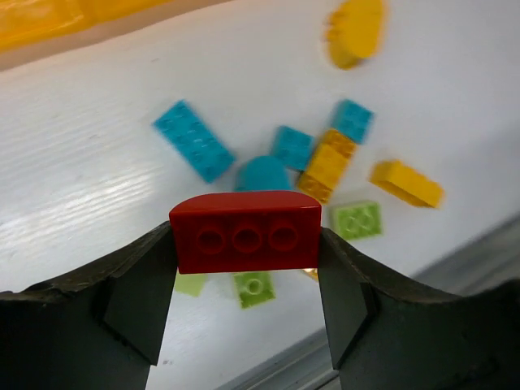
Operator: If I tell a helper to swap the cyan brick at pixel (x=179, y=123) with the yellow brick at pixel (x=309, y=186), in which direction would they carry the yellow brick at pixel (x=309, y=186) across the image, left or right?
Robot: left
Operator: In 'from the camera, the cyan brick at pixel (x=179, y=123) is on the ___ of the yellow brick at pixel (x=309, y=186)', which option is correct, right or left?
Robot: left
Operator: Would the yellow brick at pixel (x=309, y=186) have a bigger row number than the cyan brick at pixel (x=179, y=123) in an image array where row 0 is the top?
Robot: yes
